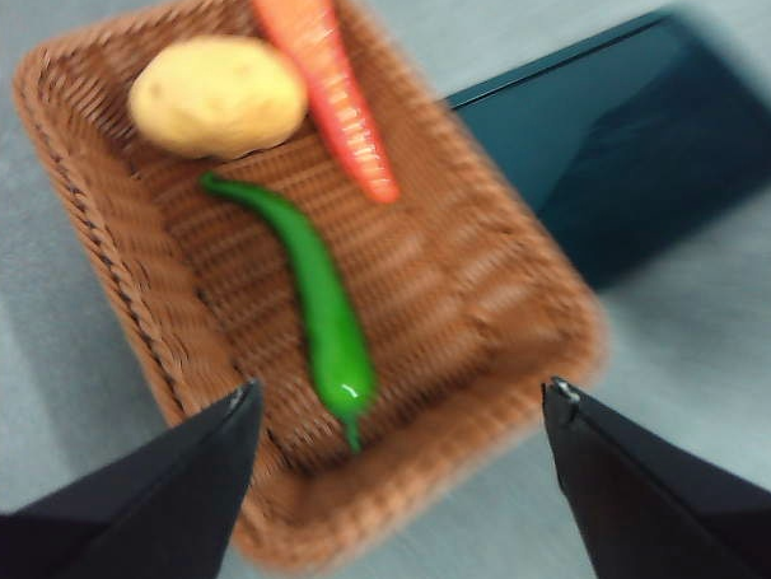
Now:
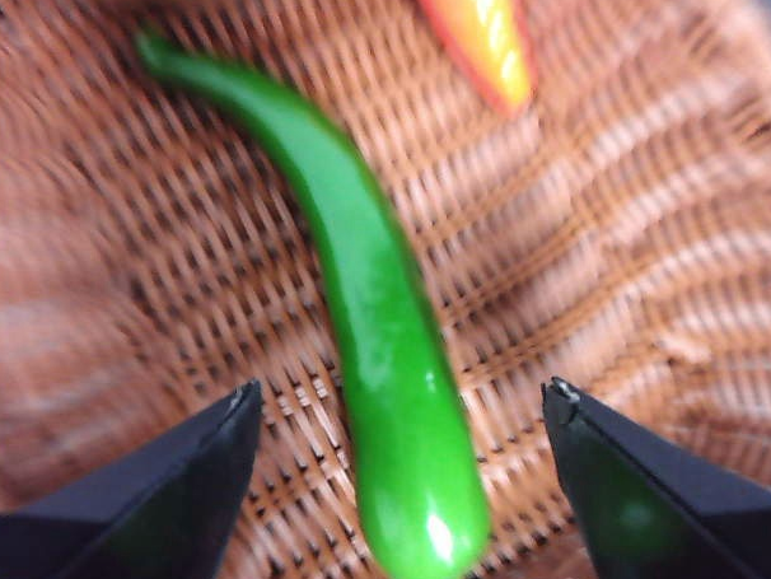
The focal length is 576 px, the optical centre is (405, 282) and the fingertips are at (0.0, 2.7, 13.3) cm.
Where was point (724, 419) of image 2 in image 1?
[505, 352]
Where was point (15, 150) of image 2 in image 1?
[148, 227]
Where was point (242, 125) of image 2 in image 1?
[256, 214]
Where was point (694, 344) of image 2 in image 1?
[488, 318]
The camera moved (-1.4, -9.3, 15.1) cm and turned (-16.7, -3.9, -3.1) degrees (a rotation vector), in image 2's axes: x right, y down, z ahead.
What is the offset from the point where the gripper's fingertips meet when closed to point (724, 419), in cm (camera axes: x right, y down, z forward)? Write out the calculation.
Same point in image 1: (505, 352)
Lens distortion: small
Without the rotation = (505, 352) rotated by (16.7, 3.9, 3.1) degrees = (547, 189)
Shift in y = 189 - 419 = -230 px
Pixels from centre = 189 - 282 = -93 px
Depth = (focal length * move down - pixels from centre * move ahead) / shift = (576 * (-9.3) - (-93) * 15.1) / (-230) = (-5356.8 - (-1404.3)) / (-230) = -3952.5 / (-230) = 17.2 cm
Right of the camera = (x - centre x) * depth / focal length = (724 - 405) * 17.2 / 576 = 9.5 cm
Down from the camera = (y - centre y) * depth / focal length = (419 - 282) * 17.2 / 576 = 4.1 cm
Offset = (right, down, depth) - fingertips = (9.5, 4.1, 17.2) - (0.0, 2.7, 13.3) = (9.5, 1.4, 3.9) cm
Would the fingertips close on that exact spot? no
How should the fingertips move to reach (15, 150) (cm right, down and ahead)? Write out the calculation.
Same point in image 1: (148, 227)
Lens distortion: small
Without the rotation = (148, 227) rotated by (16.7, 3.9, 3.1) degrees = (184, 38)
Shift in x = 184 - 15 = 169 px
Pixels from centre = 184 - 405 = -221 px
Depth = (focal length * move right - pixels from centre * move ahead) / shift = (576 * (-1.4) - (-221) * 15.1) / 169 = (-806.4 - (-3337.1)) / 169 = 2530.7 / 169 = 15.0 cm
Right of the camera = (x - centre x) * depth / focal length = (15 - 405) * 15.0 / 576 = -10.2 cm
Down from the camera = (y - centre y) * depth / focal length = (150 - 282) * 15.0 / 576 = -3.4 cm
Offset = (right, down, depth) - fingertips = (-10.2, -3.4, 15.0) - (0.0, 2.7, 13.3) = (-10.2, -6.1, 1.7) cm
Would the fingertips close on that exact spot? no
